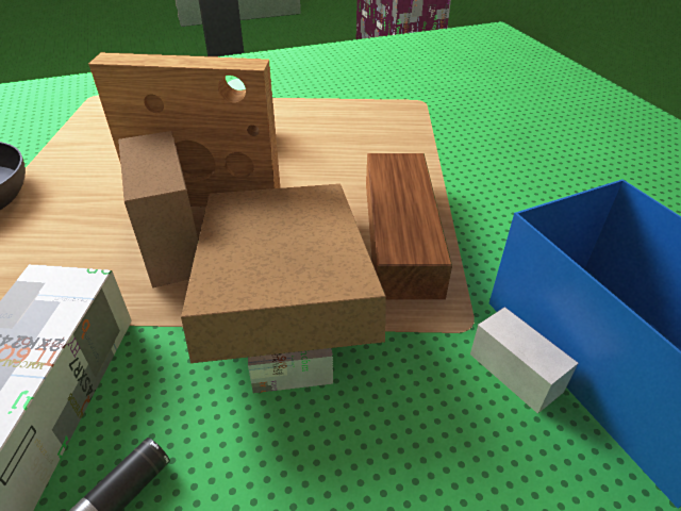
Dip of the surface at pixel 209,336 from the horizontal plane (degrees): 77
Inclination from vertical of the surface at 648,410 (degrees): 0
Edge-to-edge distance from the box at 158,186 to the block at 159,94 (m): 0.009
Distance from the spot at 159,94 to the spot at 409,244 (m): 0.253
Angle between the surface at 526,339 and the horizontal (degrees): 0
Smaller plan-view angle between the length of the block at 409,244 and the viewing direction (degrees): 1
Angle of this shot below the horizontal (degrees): 41
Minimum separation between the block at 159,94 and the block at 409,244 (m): 0.090
